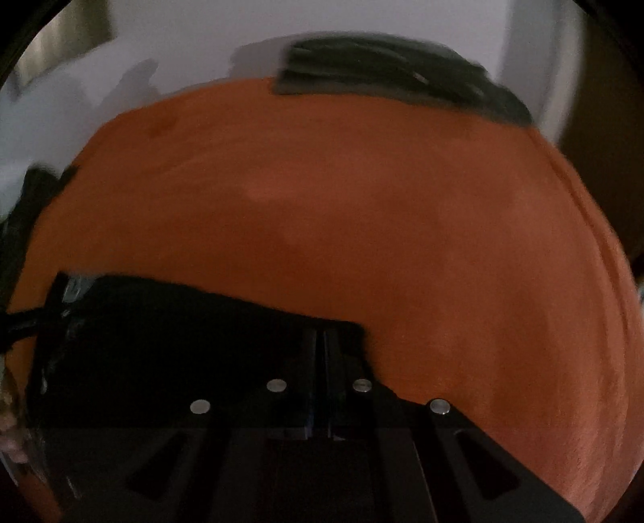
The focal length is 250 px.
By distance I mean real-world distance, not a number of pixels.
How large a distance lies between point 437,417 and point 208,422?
7.4 cm

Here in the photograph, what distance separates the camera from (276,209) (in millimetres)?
211

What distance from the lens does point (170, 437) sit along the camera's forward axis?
2.02 inches

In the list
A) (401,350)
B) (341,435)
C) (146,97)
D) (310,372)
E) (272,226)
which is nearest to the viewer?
(341,435)

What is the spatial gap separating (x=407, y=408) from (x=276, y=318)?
10.7cm

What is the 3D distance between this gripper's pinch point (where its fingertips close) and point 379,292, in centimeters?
5.8

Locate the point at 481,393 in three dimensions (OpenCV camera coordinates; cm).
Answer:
(10.2, 7.8, 11.9)

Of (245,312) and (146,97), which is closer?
(245,312)

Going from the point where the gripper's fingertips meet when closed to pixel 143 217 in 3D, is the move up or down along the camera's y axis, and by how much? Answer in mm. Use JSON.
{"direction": "up", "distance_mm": 96}

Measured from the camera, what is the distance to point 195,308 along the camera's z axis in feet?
0.529

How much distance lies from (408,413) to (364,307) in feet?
0.308

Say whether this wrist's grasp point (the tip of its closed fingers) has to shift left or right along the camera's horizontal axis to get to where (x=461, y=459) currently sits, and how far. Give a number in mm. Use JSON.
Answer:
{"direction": "right", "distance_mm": 37}

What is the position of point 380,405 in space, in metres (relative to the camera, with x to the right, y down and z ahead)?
(0.020, 0.045, 0.073)

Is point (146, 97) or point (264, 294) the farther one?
point (146, 97)

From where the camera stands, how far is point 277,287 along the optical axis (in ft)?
0.569

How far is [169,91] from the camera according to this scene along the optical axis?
2.203 feet

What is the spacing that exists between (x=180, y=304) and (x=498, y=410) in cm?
23.6

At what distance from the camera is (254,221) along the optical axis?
0.206 meters

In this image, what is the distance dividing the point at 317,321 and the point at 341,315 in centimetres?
1.6

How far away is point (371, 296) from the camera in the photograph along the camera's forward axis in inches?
6.50

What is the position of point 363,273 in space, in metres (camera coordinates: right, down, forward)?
(0.030, 0.002, 0.175)

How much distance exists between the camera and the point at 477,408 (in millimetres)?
114

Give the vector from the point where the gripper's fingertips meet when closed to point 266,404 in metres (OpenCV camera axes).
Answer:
(-0.019, 0.009, -0.056)

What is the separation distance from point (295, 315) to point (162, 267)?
0.433 ft

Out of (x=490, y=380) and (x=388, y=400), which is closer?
(x=388, y=400)

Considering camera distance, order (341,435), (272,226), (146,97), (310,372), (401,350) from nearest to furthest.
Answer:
(341,435)
(310,372)
(401,350)
(272,226)
(146,97)

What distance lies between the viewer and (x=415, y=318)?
0.153 metres
